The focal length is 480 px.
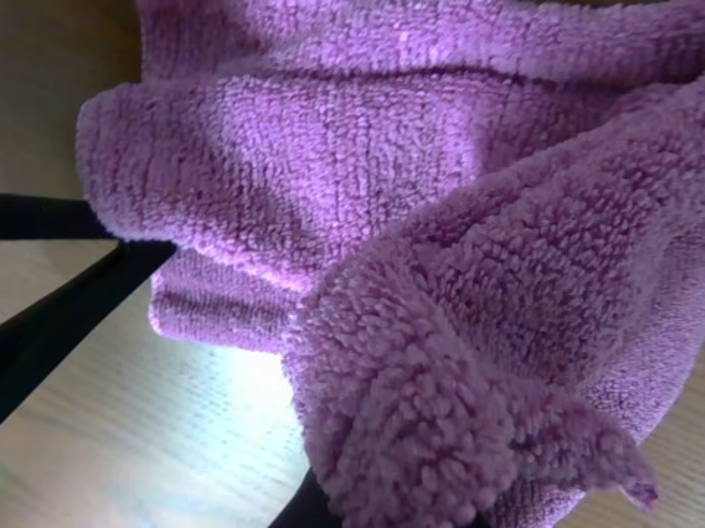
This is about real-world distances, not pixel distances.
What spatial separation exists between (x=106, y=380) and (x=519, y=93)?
8.17 inches

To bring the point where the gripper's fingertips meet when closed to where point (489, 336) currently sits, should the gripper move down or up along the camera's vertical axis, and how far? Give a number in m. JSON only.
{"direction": "up", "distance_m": 0.021}

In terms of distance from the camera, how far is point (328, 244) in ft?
0.483

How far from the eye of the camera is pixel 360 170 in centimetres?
14.0

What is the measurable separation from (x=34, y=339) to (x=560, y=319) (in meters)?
0.133

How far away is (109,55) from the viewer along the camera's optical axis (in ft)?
0.512

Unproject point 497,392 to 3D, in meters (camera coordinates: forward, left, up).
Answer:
(0.074, -0.023, -0.020)

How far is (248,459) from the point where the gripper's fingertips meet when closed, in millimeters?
145

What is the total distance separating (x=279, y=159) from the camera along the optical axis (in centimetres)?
14.2

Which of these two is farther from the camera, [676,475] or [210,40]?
[676,475]

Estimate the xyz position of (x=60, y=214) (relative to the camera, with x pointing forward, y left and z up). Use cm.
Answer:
(13.4, 8.1, 1.4)

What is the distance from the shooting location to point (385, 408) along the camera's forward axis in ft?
0.228

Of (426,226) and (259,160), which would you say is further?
(259,160)

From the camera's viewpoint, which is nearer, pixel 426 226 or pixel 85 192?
pixel 426 226

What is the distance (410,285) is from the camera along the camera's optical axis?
8.5cm

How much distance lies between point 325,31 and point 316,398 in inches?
4.12

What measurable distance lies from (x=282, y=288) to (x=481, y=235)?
0.082 meters

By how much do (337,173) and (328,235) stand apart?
1.9cm

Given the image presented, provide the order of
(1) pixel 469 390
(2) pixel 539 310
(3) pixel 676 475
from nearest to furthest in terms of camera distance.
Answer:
(1) pixel 469 390, (2) pixel 539 310, (3) pixel 676 475

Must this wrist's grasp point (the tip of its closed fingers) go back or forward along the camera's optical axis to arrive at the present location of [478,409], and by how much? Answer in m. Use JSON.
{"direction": "back", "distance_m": 0.027}

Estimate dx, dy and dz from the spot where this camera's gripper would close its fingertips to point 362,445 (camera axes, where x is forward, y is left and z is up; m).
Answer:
(-0.024, 0.002, 0.008)

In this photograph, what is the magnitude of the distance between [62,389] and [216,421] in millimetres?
79

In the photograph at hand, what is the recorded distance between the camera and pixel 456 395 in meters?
0.069

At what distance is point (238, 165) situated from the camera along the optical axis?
0.143m

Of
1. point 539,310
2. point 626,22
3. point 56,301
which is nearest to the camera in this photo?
point 539,310

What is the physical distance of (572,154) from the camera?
10.0 centimetres

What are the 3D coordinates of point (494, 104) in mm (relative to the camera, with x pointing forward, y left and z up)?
(131, -40, 45)
